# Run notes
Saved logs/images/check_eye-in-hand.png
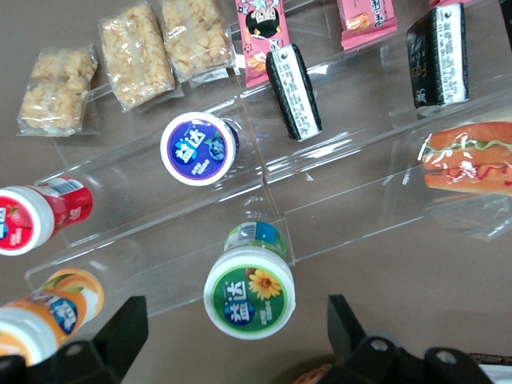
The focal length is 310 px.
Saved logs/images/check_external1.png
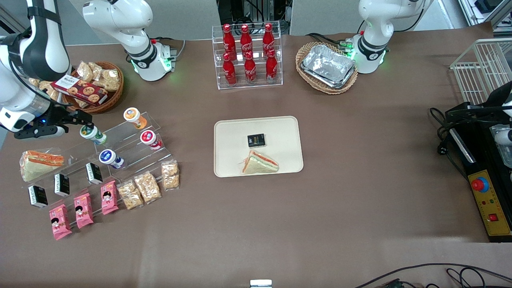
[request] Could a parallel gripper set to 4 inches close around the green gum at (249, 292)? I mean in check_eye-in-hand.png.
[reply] yes
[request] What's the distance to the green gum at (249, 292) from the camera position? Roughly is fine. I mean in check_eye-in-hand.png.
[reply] approx. 7 inches
